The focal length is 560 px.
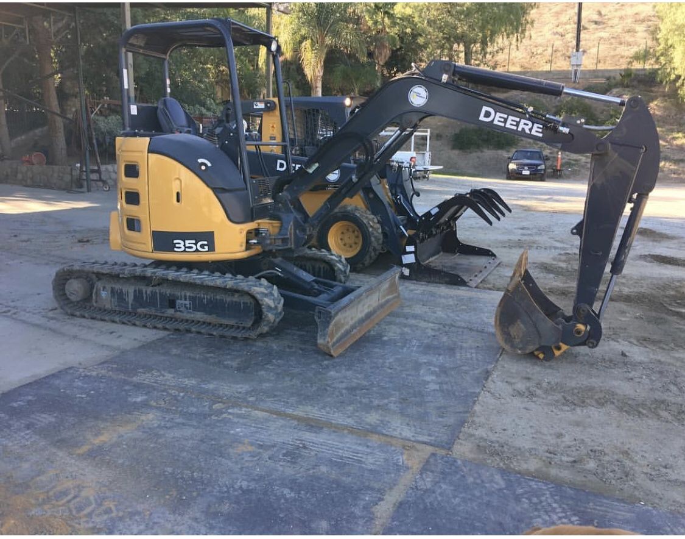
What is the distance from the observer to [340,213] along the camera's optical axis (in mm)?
8445

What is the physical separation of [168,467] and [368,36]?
33.8 m

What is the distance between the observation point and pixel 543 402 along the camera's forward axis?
14.5ft

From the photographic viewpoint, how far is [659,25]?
44.4m

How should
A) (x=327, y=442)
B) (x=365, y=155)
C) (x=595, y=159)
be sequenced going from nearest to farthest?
(x=327, y=442) < (x=595, y=159) < (x=365, y=155)

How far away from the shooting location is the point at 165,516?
3.00m

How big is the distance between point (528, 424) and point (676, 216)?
1375cm

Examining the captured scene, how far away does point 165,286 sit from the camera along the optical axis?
5840 millimetres

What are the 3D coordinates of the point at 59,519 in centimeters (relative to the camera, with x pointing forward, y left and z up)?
(298, 151, -134)

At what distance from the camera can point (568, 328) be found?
16.3ft

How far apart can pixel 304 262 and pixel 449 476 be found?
3917 mm

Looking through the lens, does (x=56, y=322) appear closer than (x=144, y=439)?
No

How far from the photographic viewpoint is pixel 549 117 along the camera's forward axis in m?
4.69

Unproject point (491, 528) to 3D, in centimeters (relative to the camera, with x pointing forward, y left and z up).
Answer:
(295, -79, -137)

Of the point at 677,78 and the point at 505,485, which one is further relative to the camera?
the point at 677,78

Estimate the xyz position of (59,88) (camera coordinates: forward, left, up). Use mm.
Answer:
(23922, 12156, 7794)

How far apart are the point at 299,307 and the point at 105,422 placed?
7.44ft

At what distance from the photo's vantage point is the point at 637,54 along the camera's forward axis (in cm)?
4575

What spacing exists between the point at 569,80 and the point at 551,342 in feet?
161

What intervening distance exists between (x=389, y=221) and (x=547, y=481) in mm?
5543

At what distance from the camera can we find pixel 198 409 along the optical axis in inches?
164

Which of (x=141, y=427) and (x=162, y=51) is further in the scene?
(x=162, y=51)

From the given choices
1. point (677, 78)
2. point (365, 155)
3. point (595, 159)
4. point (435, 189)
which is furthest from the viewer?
point (677, 78)
